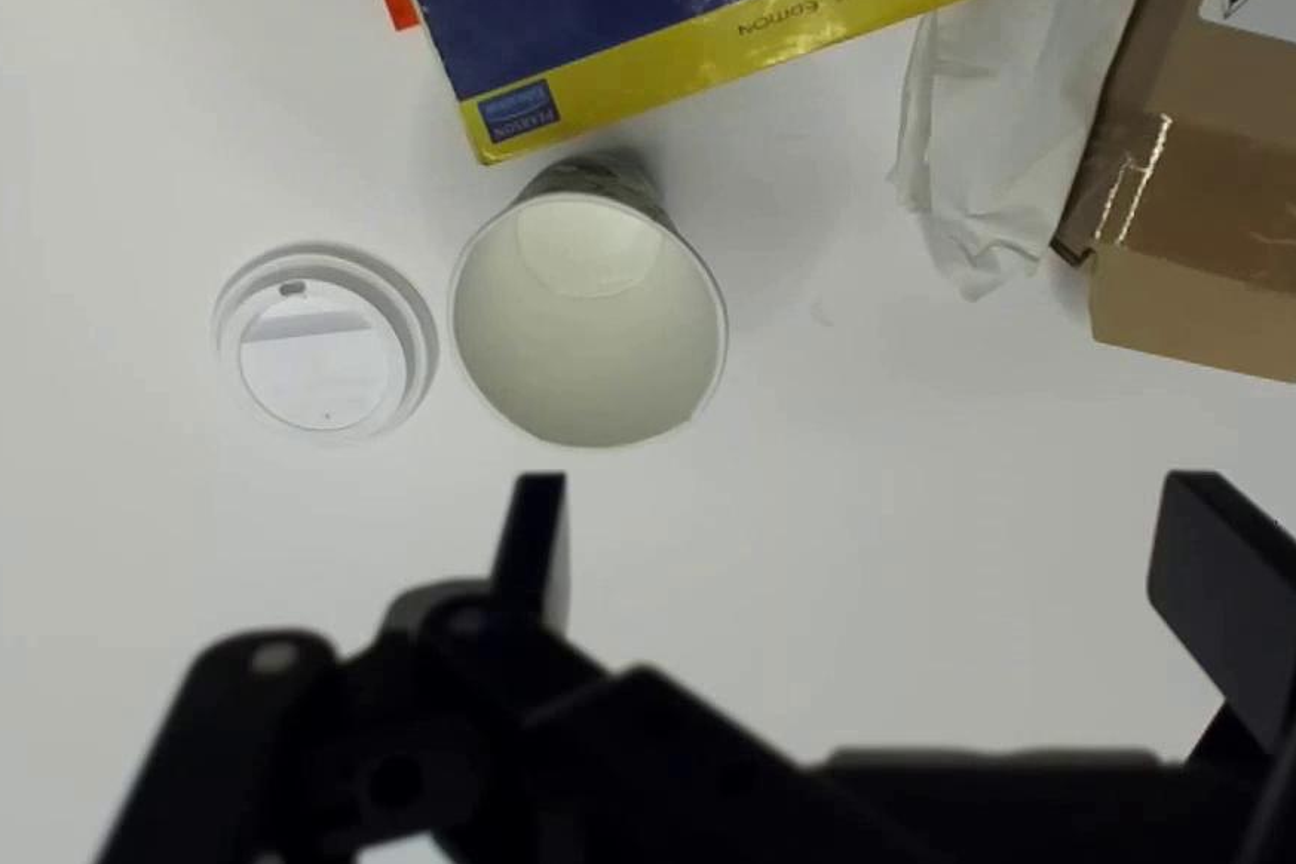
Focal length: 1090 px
[request] how wide the white lid at (324, 324) is? (in m)
[reply] 0.090 m.
[request] What's the camera depth reading for the white lid at (324, 324)? (in m)
[reply] 0.447 m.
